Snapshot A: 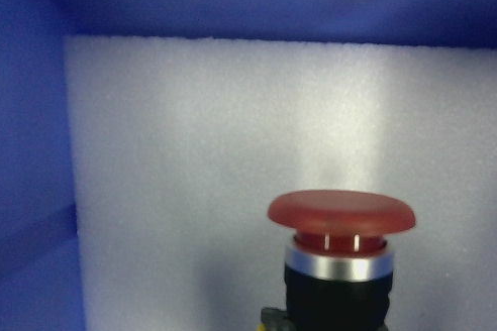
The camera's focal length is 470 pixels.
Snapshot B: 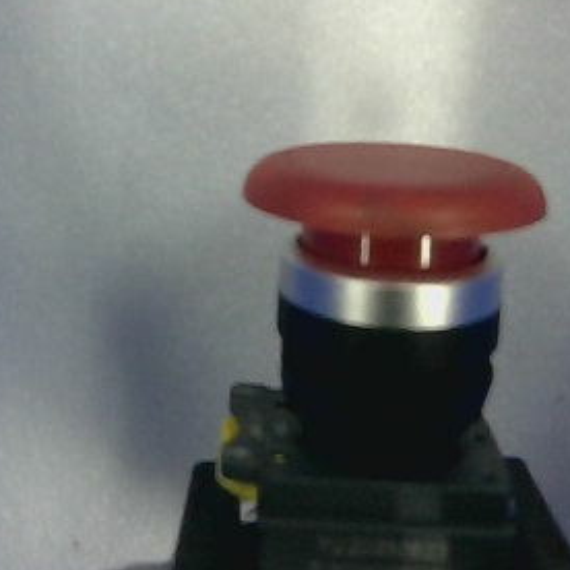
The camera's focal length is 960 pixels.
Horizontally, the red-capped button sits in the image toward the right.
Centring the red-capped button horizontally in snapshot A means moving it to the left.
